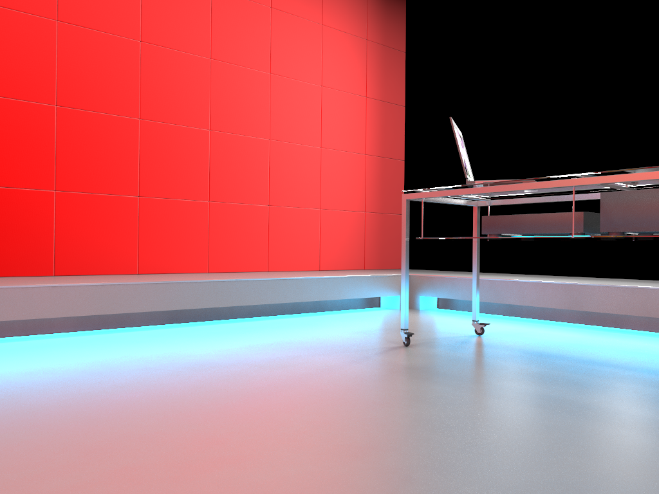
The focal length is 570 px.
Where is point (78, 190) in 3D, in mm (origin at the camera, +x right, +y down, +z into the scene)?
(-1507, -338, 3430)

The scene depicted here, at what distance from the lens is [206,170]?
398 cm

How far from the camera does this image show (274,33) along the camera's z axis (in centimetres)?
433

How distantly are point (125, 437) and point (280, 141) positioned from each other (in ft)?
10.9

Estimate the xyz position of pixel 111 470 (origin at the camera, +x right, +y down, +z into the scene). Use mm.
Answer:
(-414, 425, 1085)

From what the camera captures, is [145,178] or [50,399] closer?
[50,399]

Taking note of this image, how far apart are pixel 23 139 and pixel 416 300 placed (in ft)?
8.84

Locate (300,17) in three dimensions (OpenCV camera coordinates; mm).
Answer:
(-226, -1808, 4497)

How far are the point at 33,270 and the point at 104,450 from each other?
7.98 ft

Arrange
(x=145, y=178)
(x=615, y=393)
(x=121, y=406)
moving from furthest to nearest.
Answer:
(x=145, y=178) > (x=615, y=393) > (x=121, y=406)

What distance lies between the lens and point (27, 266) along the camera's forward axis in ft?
10.7

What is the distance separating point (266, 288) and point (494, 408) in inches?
78.1

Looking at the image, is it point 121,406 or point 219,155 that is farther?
point 219,155

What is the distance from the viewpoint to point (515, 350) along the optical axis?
2454 millimetres

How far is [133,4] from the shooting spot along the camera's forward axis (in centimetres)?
364

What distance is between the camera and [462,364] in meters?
2.14

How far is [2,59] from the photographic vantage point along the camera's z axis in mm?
3169

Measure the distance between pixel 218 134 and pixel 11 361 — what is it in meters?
2.31

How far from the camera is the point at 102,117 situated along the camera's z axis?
3515 millimetres

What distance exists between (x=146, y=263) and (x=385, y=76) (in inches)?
108

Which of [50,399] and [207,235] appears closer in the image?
[50,399]

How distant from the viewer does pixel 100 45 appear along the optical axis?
3509 millimetres

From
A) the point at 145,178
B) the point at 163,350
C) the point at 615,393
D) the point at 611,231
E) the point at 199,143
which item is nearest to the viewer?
the point at 615,393
